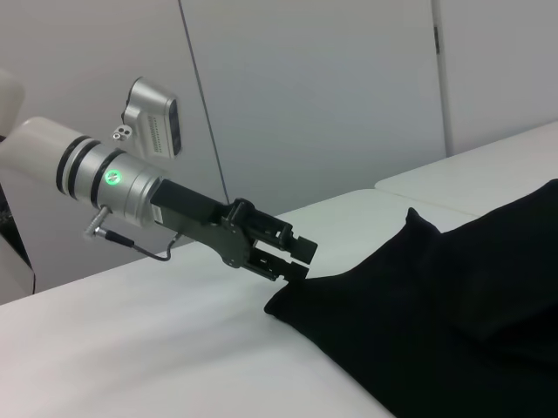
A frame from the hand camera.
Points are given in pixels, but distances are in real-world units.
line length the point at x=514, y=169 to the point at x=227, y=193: 17.3 inches.
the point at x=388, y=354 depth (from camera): 15.5 inches.
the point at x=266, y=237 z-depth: 17.2 inches.
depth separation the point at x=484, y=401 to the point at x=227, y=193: 21.3 inches.
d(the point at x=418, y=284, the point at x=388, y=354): 4.1 inches.
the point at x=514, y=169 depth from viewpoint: 30.0 inches.
